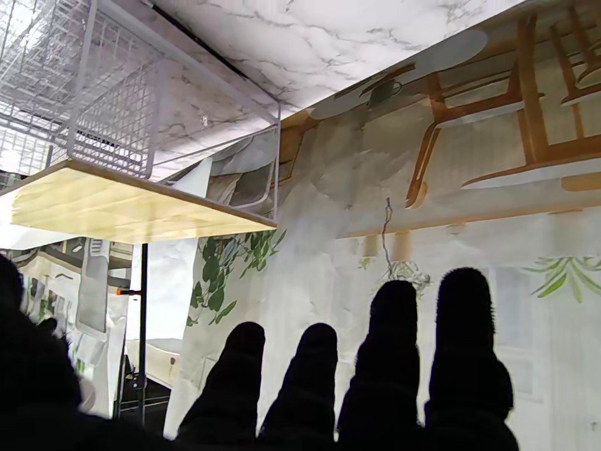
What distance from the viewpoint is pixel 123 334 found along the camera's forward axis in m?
1.382

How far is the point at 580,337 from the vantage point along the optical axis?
0.360 metres

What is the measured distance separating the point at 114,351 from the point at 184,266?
1.342m

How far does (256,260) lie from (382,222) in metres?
0.352

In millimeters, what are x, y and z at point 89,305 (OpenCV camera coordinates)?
(-1069, 404, 1673)

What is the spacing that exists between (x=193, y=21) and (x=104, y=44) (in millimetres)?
95

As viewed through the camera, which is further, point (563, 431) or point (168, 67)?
point (168, 67)

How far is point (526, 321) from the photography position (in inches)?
15.61

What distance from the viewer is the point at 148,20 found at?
0.344 m

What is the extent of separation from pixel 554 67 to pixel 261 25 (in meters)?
0.419

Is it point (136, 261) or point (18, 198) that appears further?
point (136, 261)

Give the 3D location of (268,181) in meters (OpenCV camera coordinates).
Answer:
(-0.082, -0.111, 0.888)

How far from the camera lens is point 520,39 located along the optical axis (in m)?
0.558

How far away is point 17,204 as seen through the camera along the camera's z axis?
36.7 centimetres

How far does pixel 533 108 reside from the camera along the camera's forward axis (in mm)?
488

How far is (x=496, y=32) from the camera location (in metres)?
0.594

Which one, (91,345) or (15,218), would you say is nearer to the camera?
(15,218)

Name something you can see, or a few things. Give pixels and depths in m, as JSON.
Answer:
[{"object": "drawer", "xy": [52, 101], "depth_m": 0.497}]
